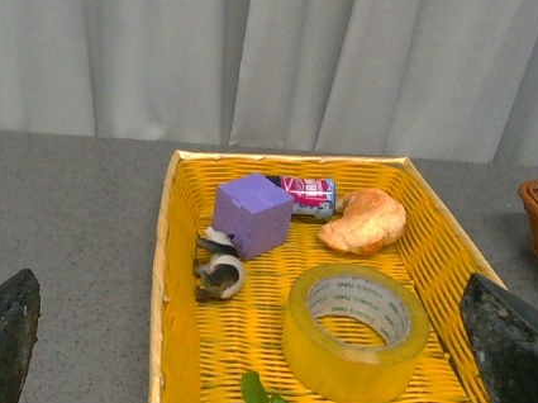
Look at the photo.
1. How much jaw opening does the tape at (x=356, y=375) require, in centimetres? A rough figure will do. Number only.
10
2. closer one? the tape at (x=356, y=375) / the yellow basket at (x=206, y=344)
tape
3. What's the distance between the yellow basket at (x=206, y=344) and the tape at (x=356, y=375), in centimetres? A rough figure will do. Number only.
12
